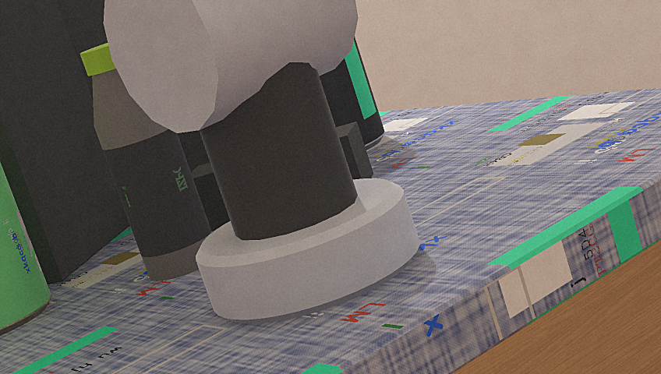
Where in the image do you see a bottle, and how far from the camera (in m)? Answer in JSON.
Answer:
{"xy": [146, 174], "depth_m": 0.739}

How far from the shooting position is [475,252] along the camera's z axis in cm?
62.2

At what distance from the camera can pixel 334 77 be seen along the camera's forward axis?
0.908 metres

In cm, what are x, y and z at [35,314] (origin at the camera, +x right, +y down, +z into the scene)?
(-17.1, 7.4, 76.4)

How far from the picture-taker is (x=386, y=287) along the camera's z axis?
61.2cm

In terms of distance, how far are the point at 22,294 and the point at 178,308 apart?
11.8 centimetres

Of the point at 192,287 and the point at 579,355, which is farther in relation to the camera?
the point at 579,355

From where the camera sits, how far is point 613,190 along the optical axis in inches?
25.48

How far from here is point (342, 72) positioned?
911mm

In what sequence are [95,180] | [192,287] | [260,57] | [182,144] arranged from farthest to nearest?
[182,144], [95,180], [192,287], [260,57]

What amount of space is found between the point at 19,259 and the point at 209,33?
25.0cm

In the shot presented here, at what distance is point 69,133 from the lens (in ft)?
2.874

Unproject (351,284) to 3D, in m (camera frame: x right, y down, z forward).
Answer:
(0.010, 0.045, 0.607)

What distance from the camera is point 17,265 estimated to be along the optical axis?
756mm

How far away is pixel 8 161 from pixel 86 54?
114 mm

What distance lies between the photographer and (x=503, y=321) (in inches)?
22.98

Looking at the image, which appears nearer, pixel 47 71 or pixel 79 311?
pixel 79 311

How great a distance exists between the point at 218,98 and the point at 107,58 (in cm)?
16.5
